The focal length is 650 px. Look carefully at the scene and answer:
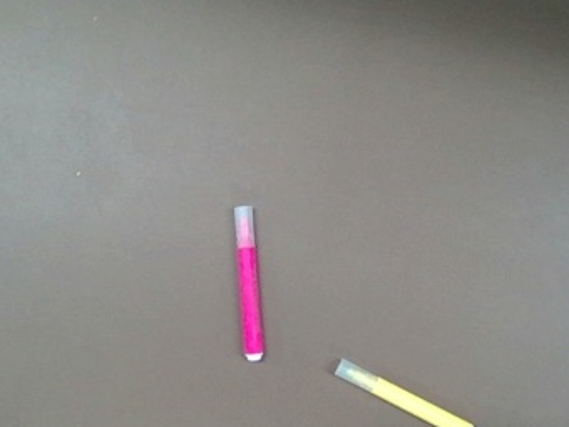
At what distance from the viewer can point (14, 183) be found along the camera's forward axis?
0.57 metres

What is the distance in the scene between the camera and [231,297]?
56.2cm

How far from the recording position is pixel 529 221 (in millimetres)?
560

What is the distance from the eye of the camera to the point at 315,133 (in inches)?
22.42

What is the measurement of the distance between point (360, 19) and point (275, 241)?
20.6 cm

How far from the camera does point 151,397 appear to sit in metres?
0.56

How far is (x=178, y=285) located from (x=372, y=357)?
180 mm

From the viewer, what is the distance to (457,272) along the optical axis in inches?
21.98

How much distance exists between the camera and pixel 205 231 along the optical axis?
0.57 m

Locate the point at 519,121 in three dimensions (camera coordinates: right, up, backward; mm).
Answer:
(203, 79, -566)

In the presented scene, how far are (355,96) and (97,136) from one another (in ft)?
0.74

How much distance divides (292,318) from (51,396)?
8.83 inches

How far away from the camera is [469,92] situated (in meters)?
0.57

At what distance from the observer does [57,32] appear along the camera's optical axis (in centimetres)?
58.1

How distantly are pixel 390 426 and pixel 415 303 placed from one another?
0.11 meters

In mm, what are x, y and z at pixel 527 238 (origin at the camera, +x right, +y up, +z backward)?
(210, -22, -559)

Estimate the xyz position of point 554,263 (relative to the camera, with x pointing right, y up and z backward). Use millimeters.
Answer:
(234, -44, -557)

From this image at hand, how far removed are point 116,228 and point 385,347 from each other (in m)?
0.26
